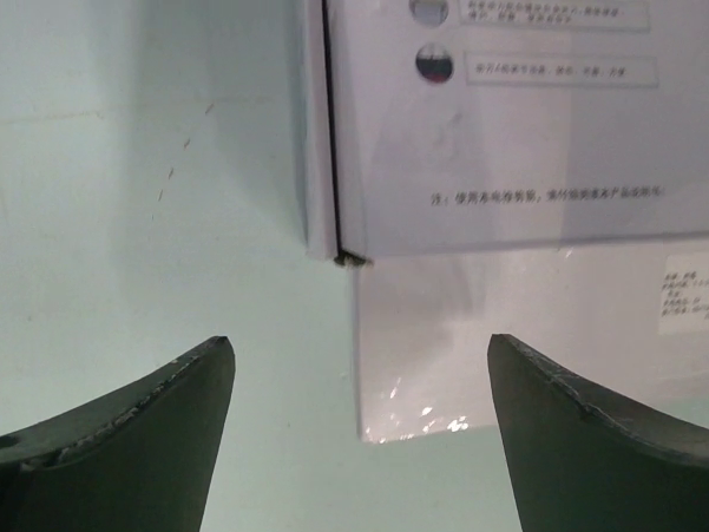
The box at 553,123, left of the hand or right of it?
right
Approach-axis distance from fingertips to the box at 553,123, please. Answer in millimetres. Roughly is fine.
about 68 millimeters
